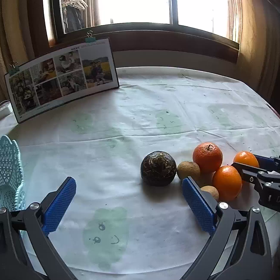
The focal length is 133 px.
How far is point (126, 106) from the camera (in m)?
0.26
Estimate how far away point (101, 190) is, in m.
0.14
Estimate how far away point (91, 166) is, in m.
0.16
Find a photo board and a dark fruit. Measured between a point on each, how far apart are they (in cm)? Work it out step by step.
Photo board: at (60, 79), depth ≈ 26.6 cm
Dark fruit: at (158, 168), depth ≈ 13.3 cm
Difference in the image plane ≈ 26.4 cm
Depth difference = 26.6 - 13.3 = 13.3 cm
Straight-line distance = sqrt(difference in the image plane^2 + depth difference^2) = sqrt(26.4^2 + 13.3^2) = 29.6 cm
